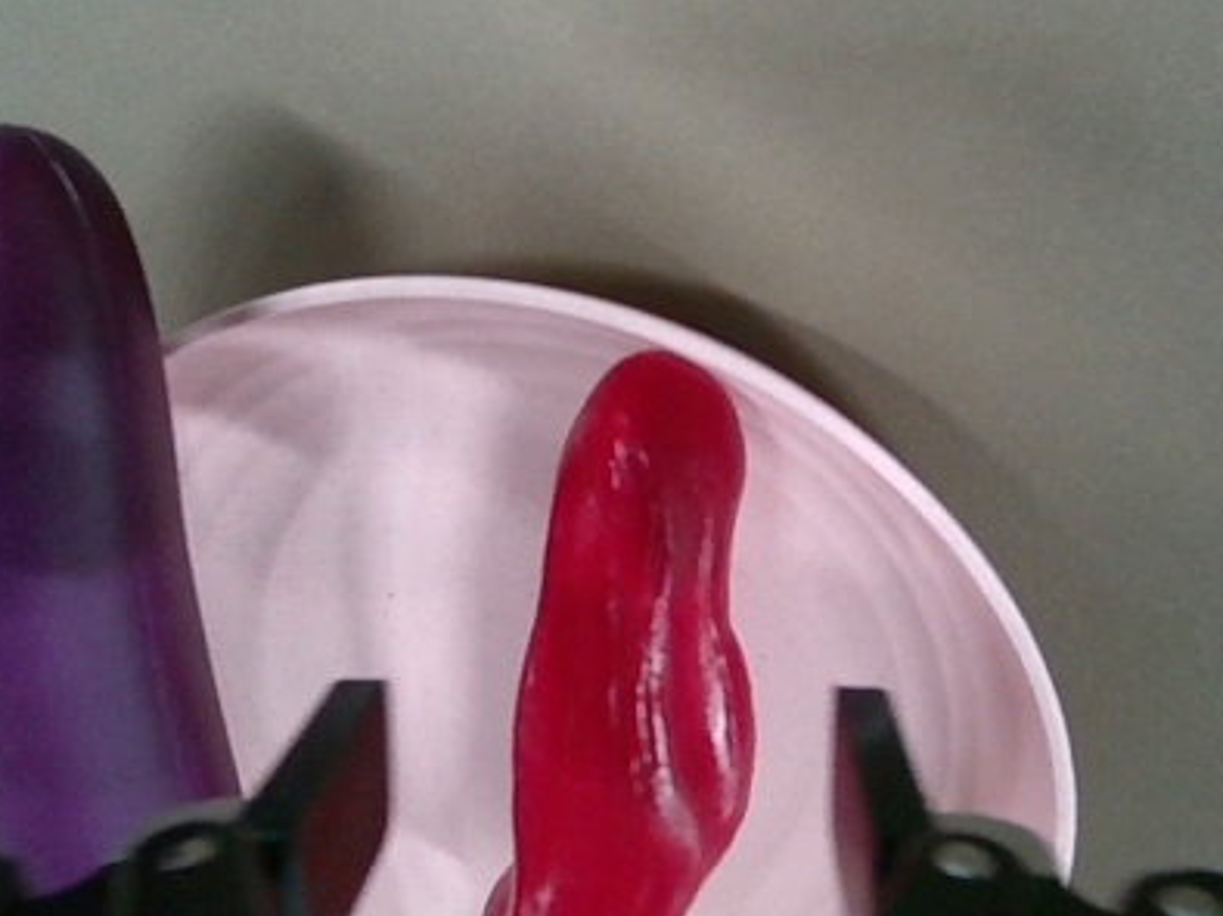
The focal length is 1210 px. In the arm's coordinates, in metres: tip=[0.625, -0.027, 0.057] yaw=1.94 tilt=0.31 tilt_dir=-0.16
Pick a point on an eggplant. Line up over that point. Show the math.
Eggplant: pixel (13, 399)
Going straight down, the gripper lands at: (642, 677)
Offset right in the image ≈ -0.073 m
Offset up in the image ≈ 0.056 m
Image right, in the arm's axes = (cos(yaw), sin(yaw)) = (cos(1.94), sin(1.94)) = (-0.361, 0.933)
Image up, in the arm's axes = (-sin(yaw), cos(yaw)) = (-0.933, -0.361)
Move = offset right * image right + offset up * image up = -0.073 * (-0.361, 0.933) + 0.056 * (-0.933, -0.361) = (-0.026, -0.088) m
New position = tip + move = (0.625, -0.027) + (-0.026, -0.088) = (0.599, -0.115) m
Length of the move = sqrt((-0.026)^2 + (-0.088)^2) = 0.092 m
Lined up already (within 0.02 m)? 0.092 >= 0.02, so no
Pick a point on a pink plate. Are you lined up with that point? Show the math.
Pink plate: pixel (374, 426)
Going straight down, the gripper lands at: (642, 677)
Offset right in the image ≈ -0.053 m
Offset up in the image ≈ 0.026 m
Image right, in the arm's axes = (cos(yaw), sin(yaw)) = (cos(1.94), sin(1.94)) = (-0.361, 0.933)
Image up, in the arm's axes = (-sin(yaw), cos(yaw)) = (-0.933, -0.361)
Move = offset right * image right + offset up * image up = -0.053 * (-0.361, 0.933) + 0.026 * (-0.933, -0.361) = (-0.005, -0.059) m
New position = tip + move = (0.625, -0.027) + (-0.005, -0.059) = (0.620, -0.086) m
Length of the move = sqrt((-0.005)^2 + (-0.059)^2) = 0.059 m
Lined up (within 0.02 m)? 0.059 >= 0.02, so no
